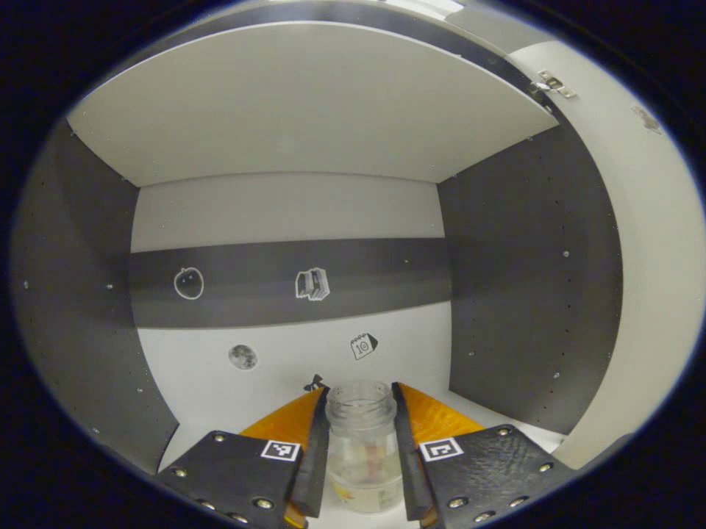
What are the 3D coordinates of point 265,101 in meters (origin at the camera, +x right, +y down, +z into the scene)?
(-0.083, -0.176, 0.159)

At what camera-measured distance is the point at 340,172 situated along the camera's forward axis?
1.097ft

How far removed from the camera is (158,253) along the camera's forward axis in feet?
0.77

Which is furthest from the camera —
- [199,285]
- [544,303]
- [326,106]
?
[199,285]

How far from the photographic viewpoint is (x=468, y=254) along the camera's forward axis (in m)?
0.35

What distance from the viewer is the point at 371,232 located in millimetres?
345

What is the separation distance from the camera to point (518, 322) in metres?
0.25

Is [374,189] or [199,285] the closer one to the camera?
[199,285]

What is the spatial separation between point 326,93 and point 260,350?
13.46 inches

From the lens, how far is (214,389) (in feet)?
0.79

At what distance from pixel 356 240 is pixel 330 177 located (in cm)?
11.8

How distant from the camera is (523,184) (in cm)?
23.0

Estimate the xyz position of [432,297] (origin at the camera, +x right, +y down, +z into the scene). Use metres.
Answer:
(0.132, 0.063, 0.374)

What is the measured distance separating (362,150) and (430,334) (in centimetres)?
34.3

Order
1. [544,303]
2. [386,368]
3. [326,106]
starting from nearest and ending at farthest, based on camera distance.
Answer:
[326,106] → [544,303] → [386,368]

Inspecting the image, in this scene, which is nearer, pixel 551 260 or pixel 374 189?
pixel 551 260

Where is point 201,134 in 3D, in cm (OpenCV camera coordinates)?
(-16.7, -16.5, 18.2)

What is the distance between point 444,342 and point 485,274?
0.16 m

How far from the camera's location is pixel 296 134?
226mm

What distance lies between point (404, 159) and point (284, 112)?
0.19 metres

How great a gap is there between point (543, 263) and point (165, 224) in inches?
19.29

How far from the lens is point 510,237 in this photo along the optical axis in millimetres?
264

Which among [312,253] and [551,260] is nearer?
[551,260]
